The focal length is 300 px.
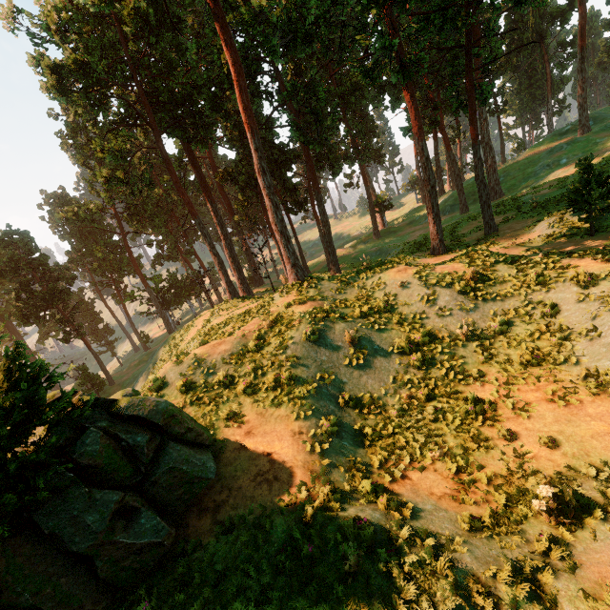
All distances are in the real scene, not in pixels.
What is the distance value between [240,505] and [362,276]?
1164 centimetres

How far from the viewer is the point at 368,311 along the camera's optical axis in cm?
1339

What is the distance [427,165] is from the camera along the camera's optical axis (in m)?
19.3

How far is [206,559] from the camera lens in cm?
637

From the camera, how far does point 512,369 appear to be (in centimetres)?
982

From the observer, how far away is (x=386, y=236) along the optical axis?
45344mm

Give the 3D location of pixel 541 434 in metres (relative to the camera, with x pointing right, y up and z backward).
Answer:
(5.90, -3.22, -7.59)

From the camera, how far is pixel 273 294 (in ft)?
72.7

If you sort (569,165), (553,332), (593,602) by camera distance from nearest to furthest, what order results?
(593,602)
(553,332)
(569,165)

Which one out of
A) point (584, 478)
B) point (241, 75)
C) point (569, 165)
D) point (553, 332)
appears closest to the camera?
point (584, 478)

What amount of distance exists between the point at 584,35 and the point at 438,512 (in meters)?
53.2

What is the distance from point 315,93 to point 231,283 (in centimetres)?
1585

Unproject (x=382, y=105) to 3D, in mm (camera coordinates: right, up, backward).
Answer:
(12663, 32550, -49719)

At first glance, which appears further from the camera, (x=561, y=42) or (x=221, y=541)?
(x=561, y=42)

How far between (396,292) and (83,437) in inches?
486

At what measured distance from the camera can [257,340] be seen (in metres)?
12.9

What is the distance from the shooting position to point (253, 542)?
650cm

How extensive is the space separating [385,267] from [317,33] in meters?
17.5

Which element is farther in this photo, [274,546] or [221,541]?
[221,541]

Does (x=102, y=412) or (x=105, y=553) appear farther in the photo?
(x=102, y=412)

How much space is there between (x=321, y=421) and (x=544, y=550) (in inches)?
212

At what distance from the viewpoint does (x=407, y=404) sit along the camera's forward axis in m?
10.1

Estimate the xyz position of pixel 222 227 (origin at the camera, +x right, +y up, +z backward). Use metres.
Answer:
(-8.57, 8.07, -31.69)
